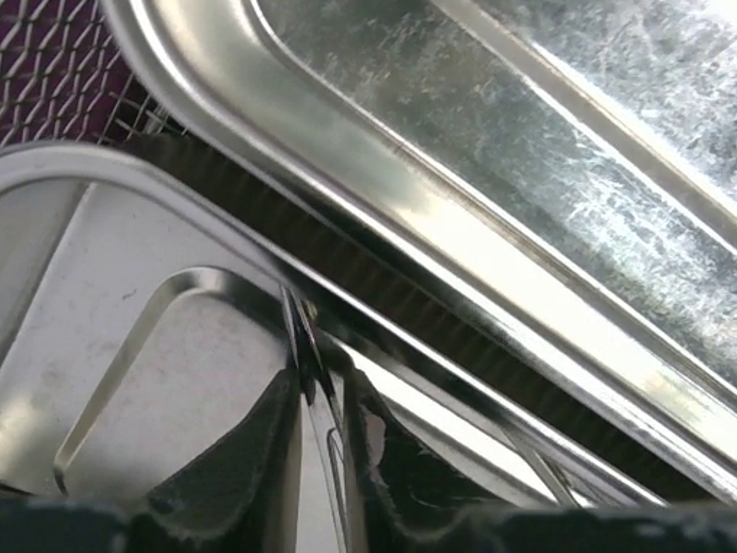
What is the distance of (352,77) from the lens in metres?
0.13

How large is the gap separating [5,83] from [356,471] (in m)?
0.08

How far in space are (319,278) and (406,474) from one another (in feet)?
0.10

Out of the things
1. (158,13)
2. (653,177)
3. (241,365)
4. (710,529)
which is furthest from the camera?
(241,365)

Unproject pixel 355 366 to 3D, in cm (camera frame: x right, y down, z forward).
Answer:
(-0.3, 2.0, 13.9)

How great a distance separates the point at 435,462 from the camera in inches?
3.52

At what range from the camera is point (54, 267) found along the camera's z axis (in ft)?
0.48

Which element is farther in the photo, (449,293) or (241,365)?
(241,365)

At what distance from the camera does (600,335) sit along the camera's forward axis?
140 mm

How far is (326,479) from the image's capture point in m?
0.17

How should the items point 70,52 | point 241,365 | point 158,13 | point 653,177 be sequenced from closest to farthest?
point 158,13
point 70,52
point 653,177
point 241,365

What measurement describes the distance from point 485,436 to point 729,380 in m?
0.06

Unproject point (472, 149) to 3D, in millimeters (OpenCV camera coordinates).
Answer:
(21, -26, 131)

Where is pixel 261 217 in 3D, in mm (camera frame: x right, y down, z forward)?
(-16, -8, 90)

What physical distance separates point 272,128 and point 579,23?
0.07 meters

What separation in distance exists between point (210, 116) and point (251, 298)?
0.07 meters

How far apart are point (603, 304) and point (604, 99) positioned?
1.74 inches

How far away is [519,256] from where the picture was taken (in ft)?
0.44

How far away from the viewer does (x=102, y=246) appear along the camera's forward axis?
0.14 m

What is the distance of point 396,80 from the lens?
0.13 metres

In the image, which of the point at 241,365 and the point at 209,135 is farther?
the point at 241,365

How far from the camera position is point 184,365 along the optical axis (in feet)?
0.51
